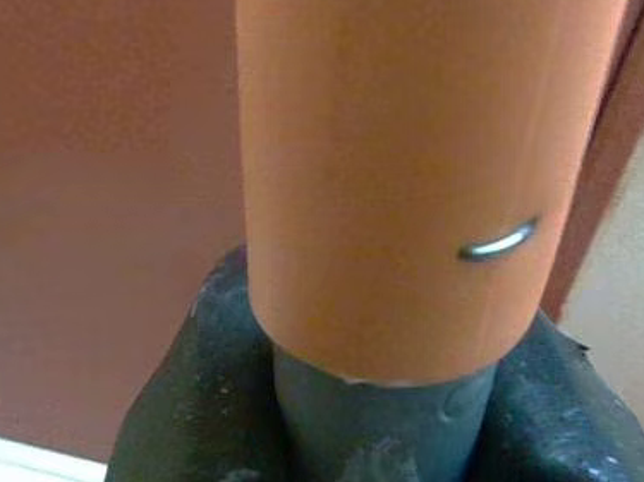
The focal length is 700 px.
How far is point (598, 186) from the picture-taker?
2.246 feet

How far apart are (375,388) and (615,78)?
642mm

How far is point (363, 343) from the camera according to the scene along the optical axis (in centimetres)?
5.6

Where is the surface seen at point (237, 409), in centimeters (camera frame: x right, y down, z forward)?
(-0.8, 1.5, 6.3)

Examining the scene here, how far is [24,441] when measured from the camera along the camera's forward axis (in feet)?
3.26

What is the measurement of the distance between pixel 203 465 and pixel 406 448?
1.8 cm

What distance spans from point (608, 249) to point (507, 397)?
707 mm

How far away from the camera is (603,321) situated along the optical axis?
763 millimetres

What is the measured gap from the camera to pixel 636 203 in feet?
2.26

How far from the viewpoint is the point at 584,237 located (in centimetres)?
71.7

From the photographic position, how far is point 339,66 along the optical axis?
52 mm

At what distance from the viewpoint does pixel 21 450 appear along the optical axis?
99.5cm

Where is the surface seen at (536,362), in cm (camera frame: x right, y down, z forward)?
(2.0, 1.2, 6.8)

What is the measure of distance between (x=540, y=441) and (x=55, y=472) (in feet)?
3.44

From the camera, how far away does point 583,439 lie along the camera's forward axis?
0.06 m

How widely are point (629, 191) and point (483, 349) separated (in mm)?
687

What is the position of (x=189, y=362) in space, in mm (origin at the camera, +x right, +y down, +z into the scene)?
(-13, 12, 67)
